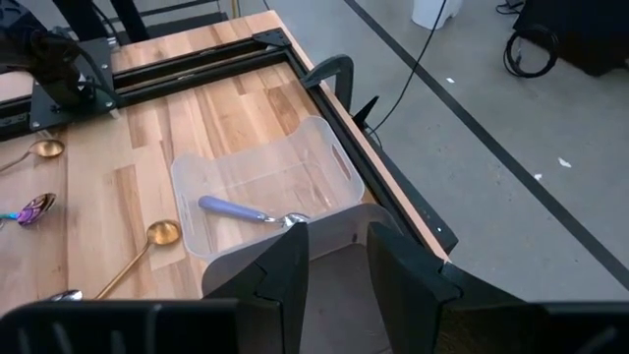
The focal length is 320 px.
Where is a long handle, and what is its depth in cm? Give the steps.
Location: (210, 203)
Endpoints: (198, 200), (273, 219)
Size in pixels = √((273 − 198)² + (219 − 200)²) = 77 px
Actual size ≈ 10.4 cm
Depth = focal length × actual size ÷ size in pixels = 320 × 10.4 ÷ 77 = 43.2 cm
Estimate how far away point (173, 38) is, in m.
0.643
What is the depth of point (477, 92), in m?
1.771
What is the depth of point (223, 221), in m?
0.416
